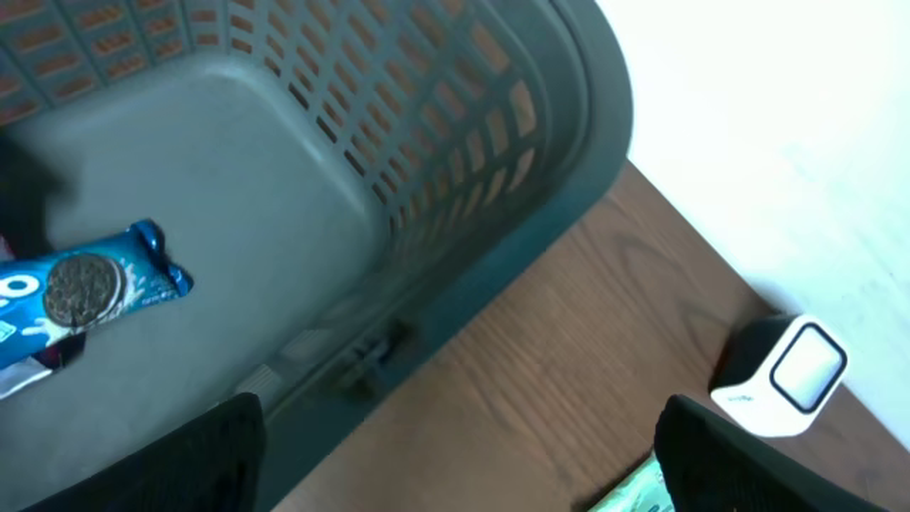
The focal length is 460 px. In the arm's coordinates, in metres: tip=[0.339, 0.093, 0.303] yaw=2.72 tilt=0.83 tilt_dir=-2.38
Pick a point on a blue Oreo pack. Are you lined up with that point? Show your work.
Blue Oreo pack: at (74, 289)
Where the gripper would land, going straight down: (311, 401)
Error right in the image ≈ -0.144 m
Error up in the image ≈ 0.062 m
Image right, in the arm's axes = (cos(yaw), sin(yaw)) = (cos(2.72), sin(2.72)) = (-0.912, 0.409)
Image up, in the arm's axes = (-sin(yaw), cos(yaw)) = (-0.409, -0.912)
Move = error right × image right + error up × image up = -0.144 × (-0.912, 0.409) + 0.062 × (-0.409, -0.912) = (0.106, -0.115) m
Goal = tip + move = (0.339, 0.093) + (0.106, -0.115) = (0.445, -0.022) m
Distance to move = √(0.106² + (-0.115)²) = 0.156 m
Lined up (within 0.02 m)? 0.156 ≥ 0.02, so no
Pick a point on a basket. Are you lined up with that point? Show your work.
Basket: at (343, 140)
Where the gripper would land, going straight down: (311, 401)
Error right in the image ≈ 0.003 m
Error up in the image ≈ 0.202 m
Image right, in the arm's axes = (cos(yaw), sin(yaw)) = (cos(2.72), sin(2.72)) = (-0.912, 0.409)
Image up, in the arm's axes = (-sin(yaw), cos(yaw)) = (-0.409, -0.912)
Move = error right × image right + error up × image up = 0.003 × (-0.912, 0.409) + 0.202 × (-0.409, -0.912) = (-0.085, -0.183) m
Goal = tip + move = (0.339, 0.093) + (-0.085, -0.183) = (0.254, -0.090) m
Distance to move = √((-0.085)² + (-0.183)²) = 0.202 m
Lined up (within 0.02 m)? 0.202 ≥ 0.02, so no
